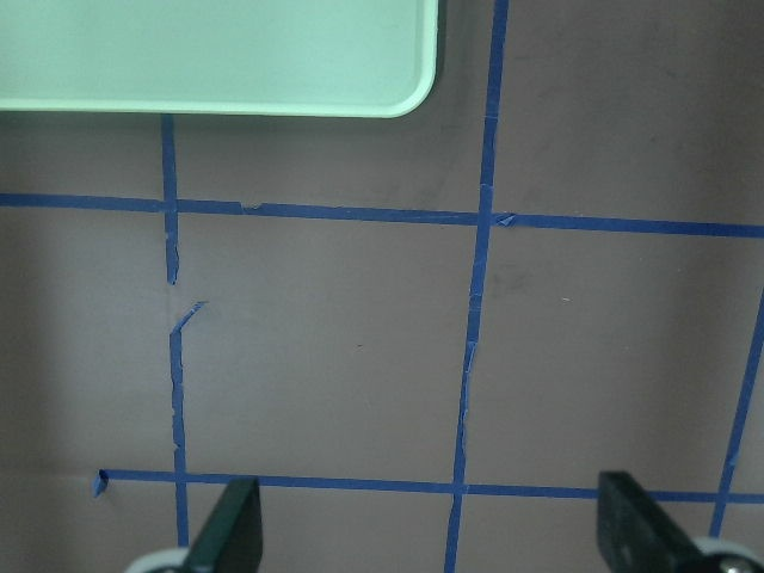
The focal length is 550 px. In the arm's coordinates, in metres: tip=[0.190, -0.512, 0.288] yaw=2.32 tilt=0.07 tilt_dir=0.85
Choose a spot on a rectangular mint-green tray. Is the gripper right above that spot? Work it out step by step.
Rectangular mint-green tray: pixel (184, 56)
Going straight down, the gripper lands at: (399, 298)
Error right in the picture ≈ -0.150 m
Error up in the picture ≈ 0.183 m
Picture right, in the arm's axes = (cos(yaw), sin(yaw)) = (cos(2.32), sin(2.32)) = (-0.681, 0.732)
Picture up, in the arm's axes = (-sin(yaw), cos(yaw)) = (-0.732, -0.681)
Move = error right × picture right + error up × picture up = -0.150 × (-0.681, 0.732) + 0.183 × (-0.732, -0.681) = (-0.032, -0.234) m
Target = tip + move = (0.190, -0.512) + (-0.032, -0.234) = (0.158, -0.746) m
Distance to move = √((-0.032)² + (-0.234)²) = 0.236 m
Lined up (within 0.02 m)? 0.236 ≥ 0.02, so no
